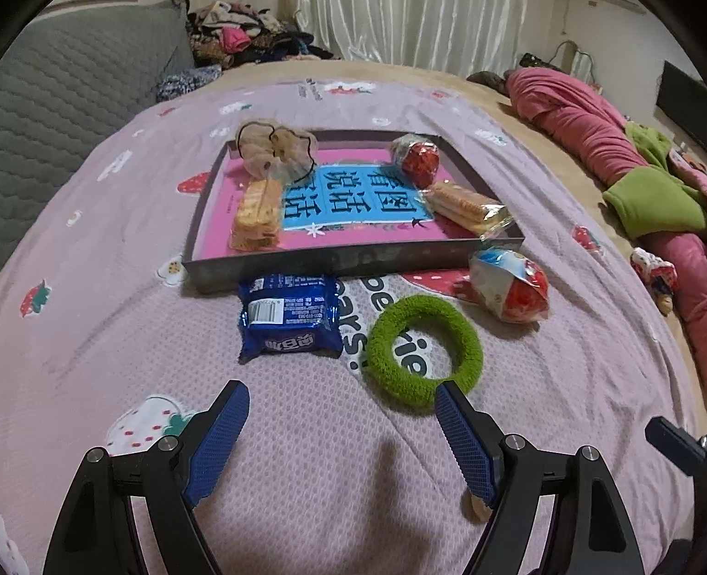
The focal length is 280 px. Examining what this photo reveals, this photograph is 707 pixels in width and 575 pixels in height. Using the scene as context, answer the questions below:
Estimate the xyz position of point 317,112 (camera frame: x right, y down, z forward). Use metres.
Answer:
(-0.061, -0.318, 0.444)

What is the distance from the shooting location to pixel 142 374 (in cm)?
15.1

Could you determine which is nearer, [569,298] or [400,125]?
[569,298]

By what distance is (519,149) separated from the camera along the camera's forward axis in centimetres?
46.0

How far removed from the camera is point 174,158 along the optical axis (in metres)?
0.337

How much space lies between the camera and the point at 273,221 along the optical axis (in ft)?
0.746

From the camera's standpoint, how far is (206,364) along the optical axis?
0.167m

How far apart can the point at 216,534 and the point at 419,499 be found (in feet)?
0.376

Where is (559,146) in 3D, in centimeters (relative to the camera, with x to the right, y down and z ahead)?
(60.6, -42.9, 60.0)

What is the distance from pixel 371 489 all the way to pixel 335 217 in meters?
0.227

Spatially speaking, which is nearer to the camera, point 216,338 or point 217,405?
point 217,405

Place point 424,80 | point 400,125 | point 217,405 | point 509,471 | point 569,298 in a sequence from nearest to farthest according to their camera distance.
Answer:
point 509,471 → point 217,405 → point 569,298 → point 400,125 → point 424,80

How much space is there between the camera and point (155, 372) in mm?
154

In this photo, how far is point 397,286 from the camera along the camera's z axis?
22.5 centimetres

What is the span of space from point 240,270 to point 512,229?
0.253m

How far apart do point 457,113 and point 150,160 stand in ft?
2.039

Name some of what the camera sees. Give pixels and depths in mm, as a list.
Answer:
- tray (349,262): 217 mm
- blue snack packet (290,317): 177 mm

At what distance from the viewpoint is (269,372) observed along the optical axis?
16.9 centimetres
